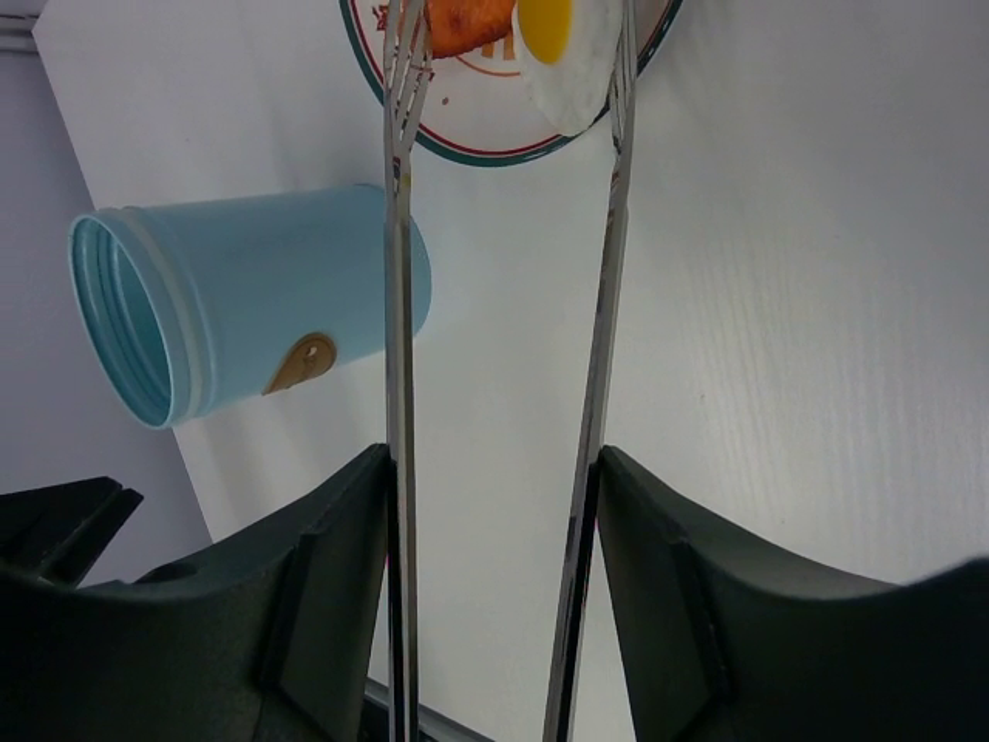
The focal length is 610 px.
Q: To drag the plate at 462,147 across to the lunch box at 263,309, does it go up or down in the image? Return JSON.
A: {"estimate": "down"}
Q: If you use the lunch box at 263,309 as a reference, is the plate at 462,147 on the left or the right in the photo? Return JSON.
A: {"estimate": "right"}
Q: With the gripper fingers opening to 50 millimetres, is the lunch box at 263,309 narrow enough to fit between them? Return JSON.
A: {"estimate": false}
